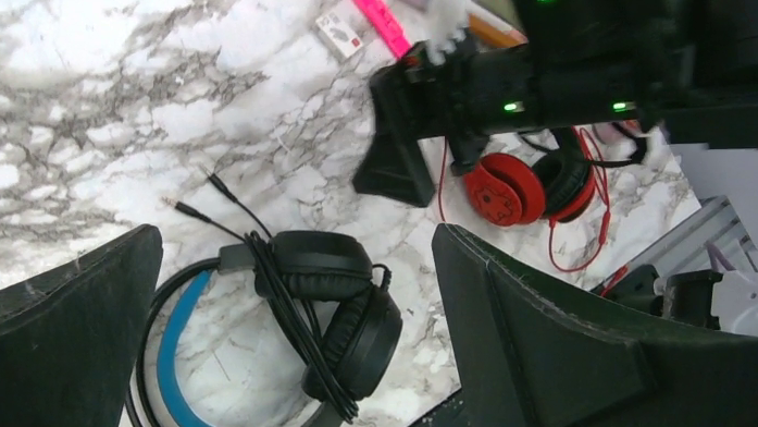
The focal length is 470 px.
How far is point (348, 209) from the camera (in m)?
0.492
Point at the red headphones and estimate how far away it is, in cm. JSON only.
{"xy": [519, 194], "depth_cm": 48.8}
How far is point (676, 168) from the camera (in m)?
0.699
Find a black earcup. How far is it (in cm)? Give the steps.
Pixel: (364, 327)
Edges: (340, 382), (384, 292)
Size in pixels = sqrt((384 - 340)**2 + (382 - 292)**2) = 100 px
Physical size ~ 7.7 cm
Distance from the camera = focal length * physical size / size in pixels = 470 * 7.7 / 100 = 36.2 cm
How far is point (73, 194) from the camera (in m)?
0.403
